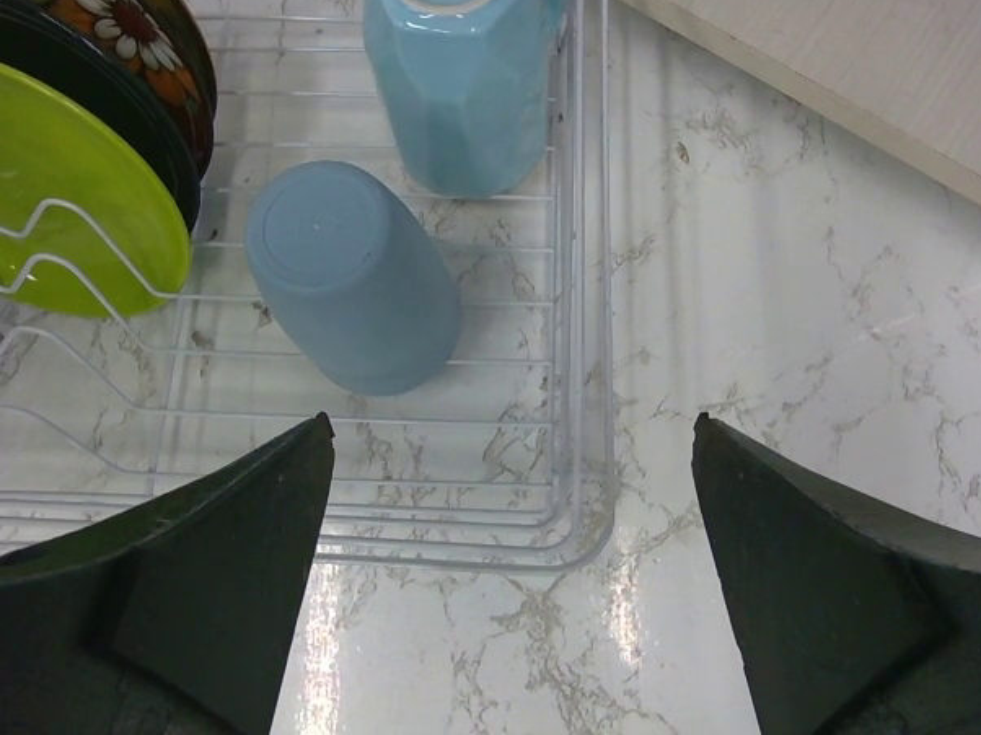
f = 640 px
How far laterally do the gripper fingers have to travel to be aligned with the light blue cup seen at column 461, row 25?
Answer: Left: 1.8 centimetres.
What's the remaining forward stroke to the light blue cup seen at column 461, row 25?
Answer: 16.0 centimetres.
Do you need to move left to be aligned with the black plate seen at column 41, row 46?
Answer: Yes.
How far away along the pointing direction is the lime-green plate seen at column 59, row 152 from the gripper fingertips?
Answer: 13.9 centimetres.
